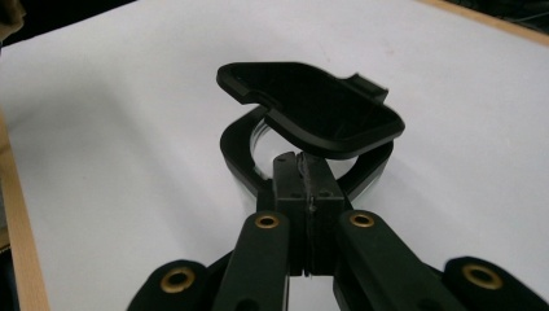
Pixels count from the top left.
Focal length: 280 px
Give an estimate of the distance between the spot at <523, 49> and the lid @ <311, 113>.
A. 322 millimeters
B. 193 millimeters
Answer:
A.
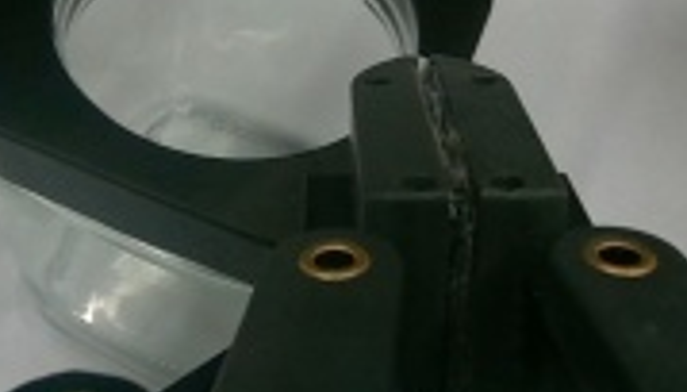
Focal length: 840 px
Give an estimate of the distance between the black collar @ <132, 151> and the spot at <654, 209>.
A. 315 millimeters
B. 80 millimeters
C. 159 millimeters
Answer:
C.
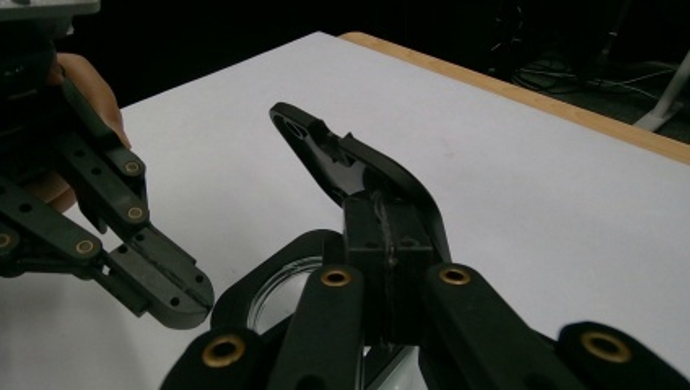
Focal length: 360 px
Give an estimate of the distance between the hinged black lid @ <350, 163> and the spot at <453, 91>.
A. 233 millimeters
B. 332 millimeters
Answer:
B.
